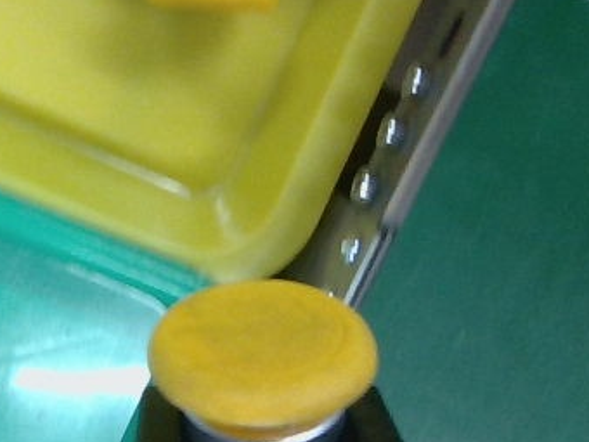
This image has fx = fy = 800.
Input: I'd like to know the width of the yellow button located at (262, 361).
Output: 1.5 inches
Input: Can you tell how far the yellow button located at (262, 361) is from the camera?
Output: 5.2 inches
